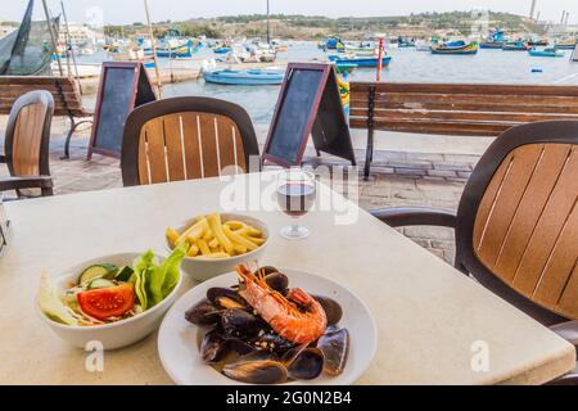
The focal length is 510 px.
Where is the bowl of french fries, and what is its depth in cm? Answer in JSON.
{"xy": [218, 243], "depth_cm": 78.3}
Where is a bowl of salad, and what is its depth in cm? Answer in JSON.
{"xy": [111, 298], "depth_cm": 62.9}
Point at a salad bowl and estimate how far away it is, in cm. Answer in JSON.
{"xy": [112, 329], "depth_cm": 59.0}
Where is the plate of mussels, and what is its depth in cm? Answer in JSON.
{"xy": [266, 332], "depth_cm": 60.4}
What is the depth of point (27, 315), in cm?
71.5
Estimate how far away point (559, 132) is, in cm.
101.8
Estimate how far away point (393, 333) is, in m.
0.673
